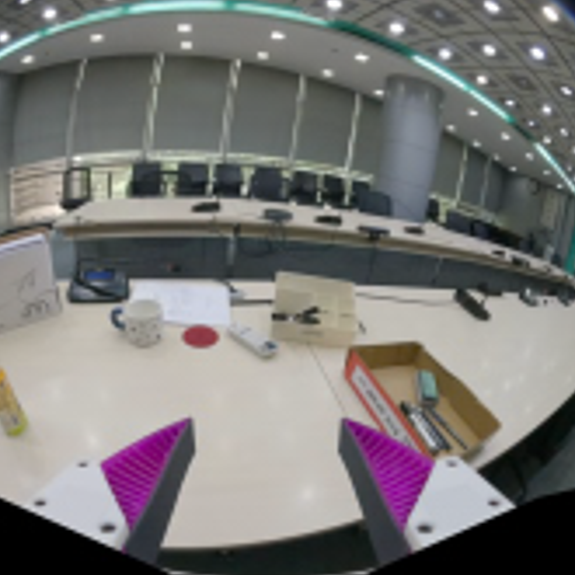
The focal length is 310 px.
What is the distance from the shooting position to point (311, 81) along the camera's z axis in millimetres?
4967

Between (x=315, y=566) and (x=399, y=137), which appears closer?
(x=315, y=566)

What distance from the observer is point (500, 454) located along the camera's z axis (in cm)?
46.8

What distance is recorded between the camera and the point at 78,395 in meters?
0.47

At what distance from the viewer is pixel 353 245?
2291 millimetres

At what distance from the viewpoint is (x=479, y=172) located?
771.3 centimetres

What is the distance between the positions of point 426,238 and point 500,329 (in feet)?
5.54

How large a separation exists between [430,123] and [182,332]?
15.600 ft

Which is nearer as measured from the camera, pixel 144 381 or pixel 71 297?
pixel 144 381

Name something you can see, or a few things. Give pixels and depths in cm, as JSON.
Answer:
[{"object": "counter", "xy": [263, 409], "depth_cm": 54.3}]

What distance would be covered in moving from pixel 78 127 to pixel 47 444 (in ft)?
17.37

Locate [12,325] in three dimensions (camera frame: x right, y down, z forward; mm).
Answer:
(-748, 88, 564)

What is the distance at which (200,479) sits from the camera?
38.2 centimetres

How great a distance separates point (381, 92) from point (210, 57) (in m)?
3.32

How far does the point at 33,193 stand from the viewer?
3.66m

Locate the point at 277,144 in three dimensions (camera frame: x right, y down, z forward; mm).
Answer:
(-163, -2721, 5342)

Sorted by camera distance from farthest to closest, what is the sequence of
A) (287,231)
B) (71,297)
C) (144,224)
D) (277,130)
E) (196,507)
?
1. (277,130)
2. (287,231)
3. (144,224)
4. (71,297)
5. (196,507)

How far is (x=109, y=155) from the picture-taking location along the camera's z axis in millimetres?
4067
